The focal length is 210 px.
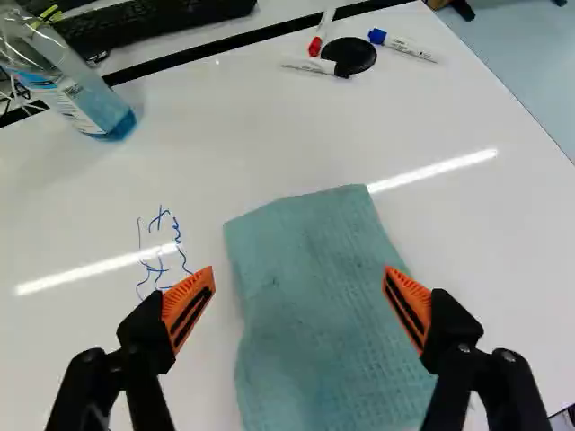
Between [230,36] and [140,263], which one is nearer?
[140,263]

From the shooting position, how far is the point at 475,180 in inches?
10.29

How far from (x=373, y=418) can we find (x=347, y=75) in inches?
16.49

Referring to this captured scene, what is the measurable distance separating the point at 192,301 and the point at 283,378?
0.108m

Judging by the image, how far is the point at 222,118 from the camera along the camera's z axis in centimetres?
32.2

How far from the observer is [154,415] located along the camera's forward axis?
0.256 ft

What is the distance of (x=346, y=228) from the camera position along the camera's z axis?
23.2 centimetres

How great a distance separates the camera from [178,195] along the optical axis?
0.926 feet

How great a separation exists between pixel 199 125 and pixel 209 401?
34.6 cm

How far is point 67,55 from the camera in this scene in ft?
0.744

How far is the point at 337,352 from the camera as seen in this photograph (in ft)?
0.618

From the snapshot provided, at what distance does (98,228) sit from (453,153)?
0.471 meters

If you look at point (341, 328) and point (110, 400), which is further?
point (341, 328)

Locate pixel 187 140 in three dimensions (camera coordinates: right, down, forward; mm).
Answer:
(-158, -121, 312)

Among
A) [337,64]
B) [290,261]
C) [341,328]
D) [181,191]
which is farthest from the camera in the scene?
[337,64]

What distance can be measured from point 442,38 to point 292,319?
494 millimetres

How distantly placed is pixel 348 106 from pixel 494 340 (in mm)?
329

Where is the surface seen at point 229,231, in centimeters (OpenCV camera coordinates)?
(-7.5, 0.9, 24.3)

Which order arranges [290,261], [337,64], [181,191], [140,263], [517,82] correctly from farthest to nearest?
1. [517,82]
2. [337,64]
3. [181,191]
4. [140,263]
5. [290,261]

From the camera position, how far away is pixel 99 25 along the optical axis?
0.369 meters

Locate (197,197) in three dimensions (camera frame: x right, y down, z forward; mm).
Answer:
(-129, -34, 280)

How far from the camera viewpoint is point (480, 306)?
0.214m

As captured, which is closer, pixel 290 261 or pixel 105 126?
pixel 290 261
